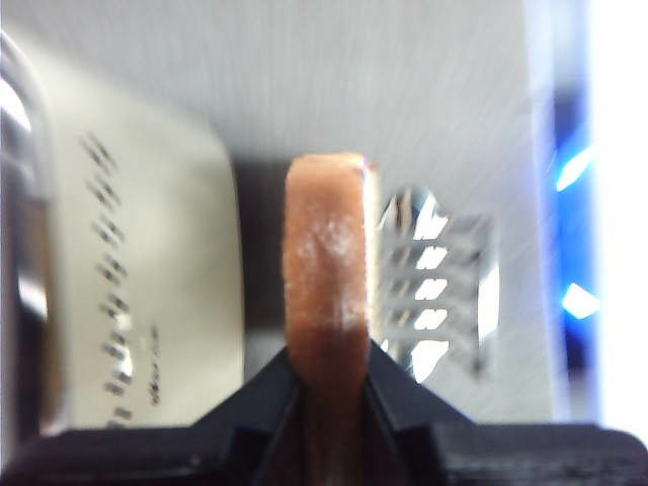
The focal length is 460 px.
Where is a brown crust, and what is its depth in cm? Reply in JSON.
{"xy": [326, 254], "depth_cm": 9.2}
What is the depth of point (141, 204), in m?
0.190
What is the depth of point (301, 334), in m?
0.094
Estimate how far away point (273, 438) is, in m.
0.077
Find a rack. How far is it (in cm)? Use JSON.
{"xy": [435, 285], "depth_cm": 28.6}
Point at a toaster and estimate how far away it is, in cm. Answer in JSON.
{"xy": [143, 274], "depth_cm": 18.7}
